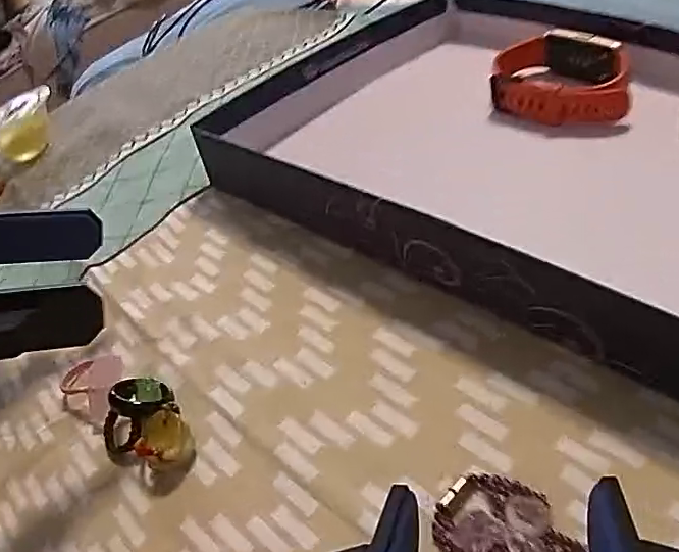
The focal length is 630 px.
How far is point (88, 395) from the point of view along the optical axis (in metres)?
0.213

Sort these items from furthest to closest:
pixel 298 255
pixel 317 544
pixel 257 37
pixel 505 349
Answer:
pixel 257 37
pixel 298 255
pixel 505 349
pixel 317 544

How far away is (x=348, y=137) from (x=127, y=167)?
132 millimetres

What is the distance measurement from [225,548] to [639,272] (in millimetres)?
153

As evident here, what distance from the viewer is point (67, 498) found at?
181 millimetres

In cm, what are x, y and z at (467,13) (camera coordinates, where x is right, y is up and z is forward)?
(6.9, 16.0, 35.1)

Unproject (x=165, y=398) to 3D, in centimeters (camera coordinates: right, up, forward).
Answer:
(-5.6, -3.7, 19.2)

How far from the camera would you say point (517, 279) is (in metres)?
0.170

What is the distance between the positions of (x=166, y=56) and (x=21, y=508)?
15.53 inches

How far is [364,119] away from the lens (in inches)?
12.14

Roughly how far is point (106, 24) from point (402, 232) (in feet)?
7.034

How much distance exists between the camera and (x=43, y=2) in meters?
1.971

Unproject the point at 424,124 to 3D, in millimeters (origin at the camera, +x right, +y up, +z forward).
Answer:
(38, 71, 289)

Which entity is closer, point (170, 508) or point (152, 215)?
point (170, 508)

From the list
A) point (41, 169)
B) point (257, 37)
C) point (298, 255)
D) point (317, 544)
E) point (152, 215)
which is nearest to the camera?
point (317, 544)

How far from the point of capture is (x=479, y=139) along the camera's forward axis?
26.9 cm

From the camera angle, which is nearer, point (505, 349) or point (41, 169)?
point (505, 349)

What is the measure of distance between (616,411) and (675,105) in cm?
18.1

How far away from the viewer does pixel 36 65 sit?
1851 millimetres

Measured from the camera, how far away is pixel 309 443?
6.87 inches

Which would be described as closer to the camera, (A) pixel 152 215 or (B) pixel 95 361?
(B) pixel 95 361

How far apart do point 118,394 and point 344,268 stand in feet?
0.298

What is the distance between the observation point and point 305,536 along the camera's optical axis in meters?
0.152
